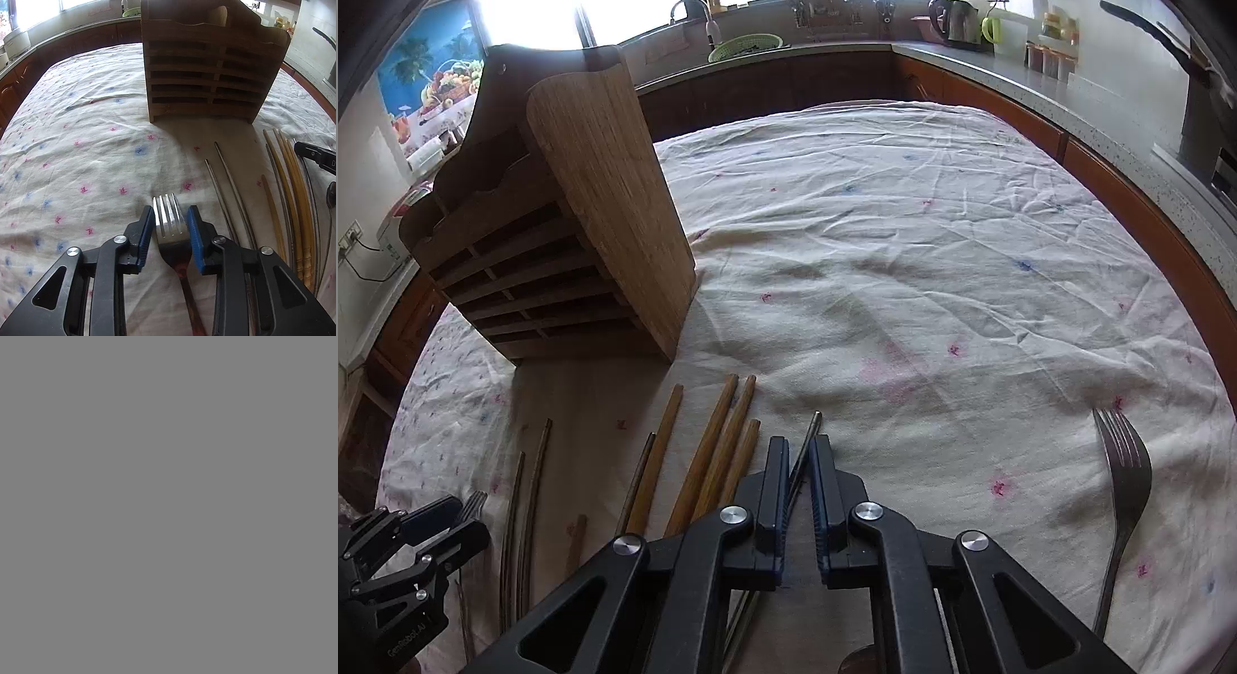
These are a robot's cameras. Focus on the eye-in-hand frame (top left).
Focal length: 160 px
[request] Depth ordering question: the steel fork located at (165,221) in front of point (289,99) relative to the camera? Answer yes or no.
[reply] yes
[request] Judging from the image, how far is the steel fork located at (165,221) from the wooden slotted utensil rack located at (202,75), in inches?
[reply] about 5.4 inches
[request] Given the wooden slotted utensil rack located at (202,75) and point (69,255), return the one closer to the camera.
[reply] point (69,255)
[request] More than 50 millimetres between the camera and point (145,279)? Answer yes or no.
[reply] yes
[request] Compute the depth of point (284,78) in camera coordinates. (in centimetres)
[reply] about 31.8 centimetres
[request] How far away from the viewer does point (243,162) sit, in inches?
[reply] about 6.1 inches
